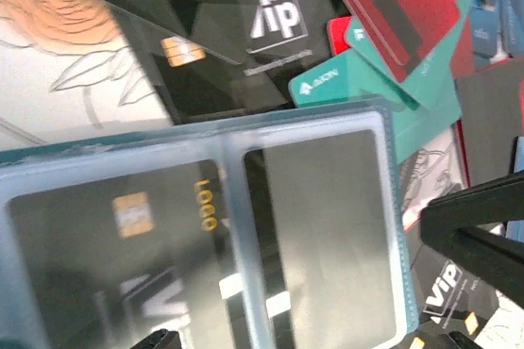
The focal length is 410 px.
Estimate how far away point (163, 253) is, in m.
0.116
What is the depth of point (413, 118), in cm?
18.1
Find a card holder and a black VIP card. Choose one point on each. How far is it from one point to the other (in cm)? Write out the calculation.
Card holder: pixel (212, 232), depth ≈ 12.5 cm
Black VIP card: pixel (124, 237), depth ≈ 10.9 cm
Gap in the image plane ≈ 2.1 cm
Depth gap = 12.5 − 10.9 = 1.6 cm
Straight-line distance = √(gap in the image plane² + depth gap²) = √(2.1² + 1.6²) = 2.6 cm
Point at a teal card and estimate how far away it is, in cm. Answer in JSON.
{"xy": [343, 79], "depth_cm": 15.8}
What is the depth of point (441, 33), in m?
0.181
